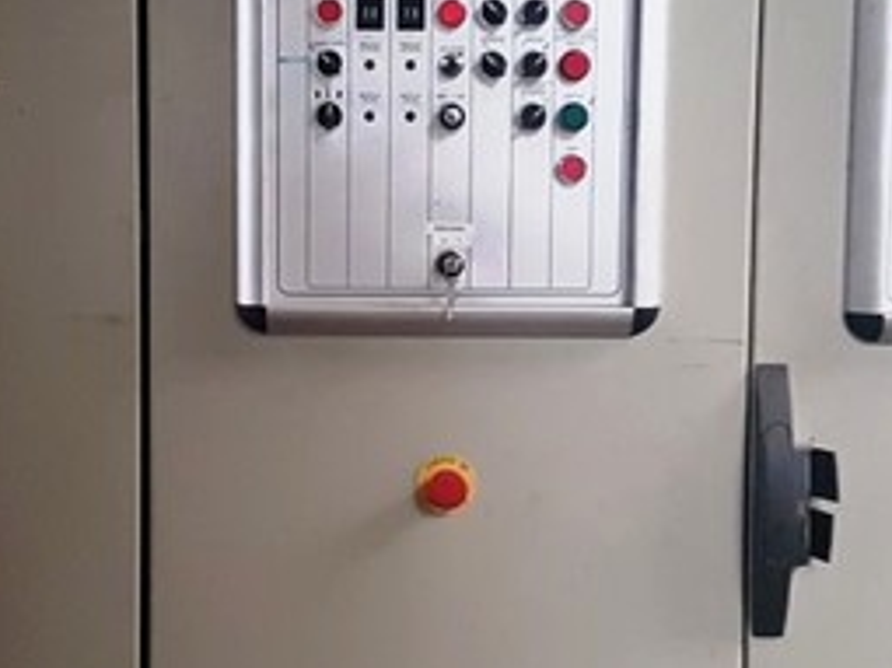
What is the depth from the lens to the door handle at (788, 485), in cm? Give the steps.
Opposite edges: (783, 363), (783, 637)
Actual span parallel to the image plane ≈ 26.8 cm
Span in pixels = 637 - 363 = 274 px
Focal length ≈ 1840 px
Distance from the camera = focal length * actual span / span in pixels = 1840 * 26.8 / 274 = 180.0 cm
